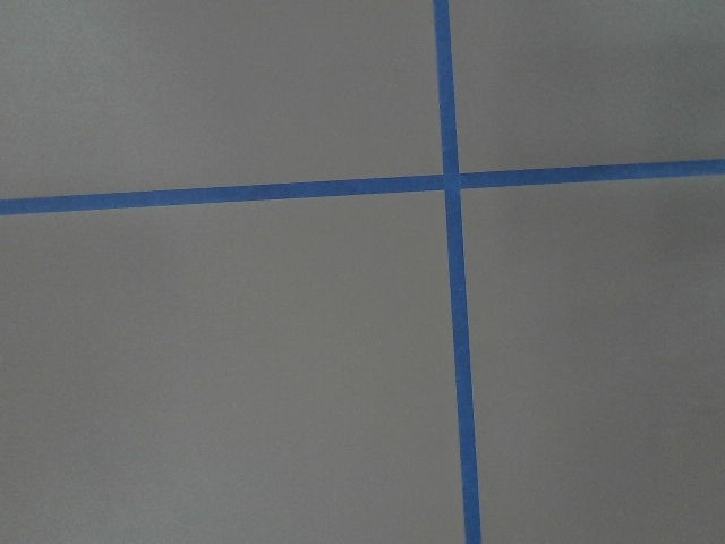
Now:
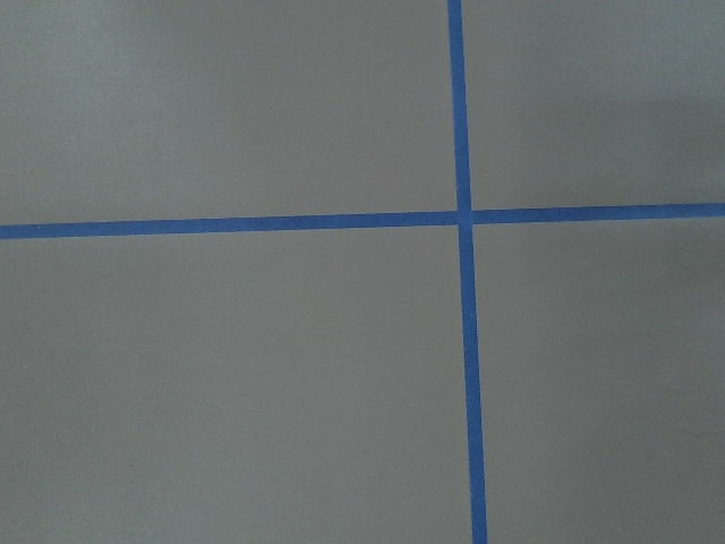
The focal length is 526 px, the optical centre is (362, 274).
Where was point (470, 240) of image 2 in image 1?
[458, 207]
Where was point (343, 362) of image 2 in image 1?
[322, 344]
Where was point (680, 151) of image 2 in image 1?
[689, 101]
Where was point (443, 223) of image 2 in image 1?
[428, 189]
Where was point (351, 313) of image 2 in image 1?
[329, 290]
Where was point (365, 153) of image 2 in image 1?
[339, 112]
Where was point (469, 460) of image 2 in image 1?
[460, 445]
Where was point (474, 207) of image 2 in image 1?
[461, 170]
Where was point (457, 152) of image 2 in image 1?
[441, 108]
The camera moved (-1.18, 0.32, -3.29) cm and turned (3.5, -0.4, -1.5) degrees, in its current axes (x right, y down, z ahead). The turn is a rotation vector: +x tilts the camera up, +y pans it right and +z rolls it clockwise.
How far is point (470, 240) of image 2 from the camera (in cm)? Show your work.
Match in image 1: (458, 207)
Lens distortion: small
Corrected for the turn = (458, 207) rotated by (-3.5, 0.4, 1.5) degrees = (463, 242)
Parallax in x = 463 − 470 = -7 px, too small to triangulate
Depth by eye ≈ 36.6 cm
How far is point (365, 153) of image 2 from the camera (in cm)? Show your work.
Match in image 1: (339, 112)
Lens distortion: small
Corrected for the turn = (339, 112) rotated by (-3.5, 0.4, 1.5) degrees = (347, 146)
Parallax in x = 347 − 365 = -18 px
Pixels from centre = 347 − 362 = -15 px
Depth = (focal length × move right − pixels from centre × move ahead) ÷ parallax = (526 × (-1.18) − (-15) × (-3.29)) ÷ (-18) = (-620.68 − 49.35) ÷ (-18) = -670.03 ÷ (-18) = 37.2 cm
